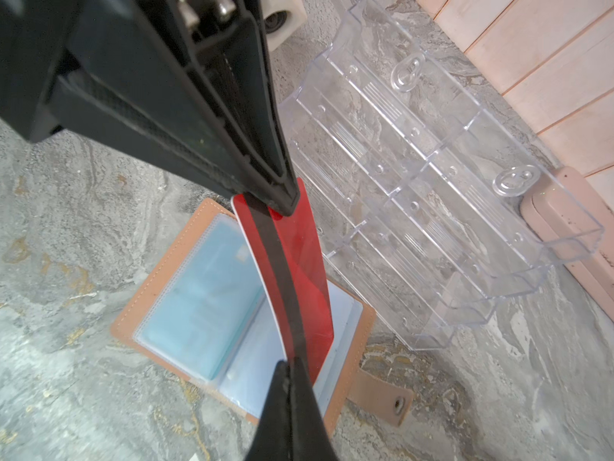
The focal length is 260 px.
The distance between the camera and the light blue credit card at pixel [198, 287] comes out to 17.4 centimeters.
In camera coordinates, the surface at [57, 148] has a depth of 17.8 centimeters.
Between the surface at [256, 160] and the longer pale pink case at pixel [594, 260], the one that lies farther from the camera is the longer pale pink case at pixel [594, 260].
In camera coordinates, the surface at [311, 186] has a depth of 23.3 centimeters.
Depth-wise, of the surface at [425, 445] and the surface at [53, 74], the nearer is the surface at [53, 74].
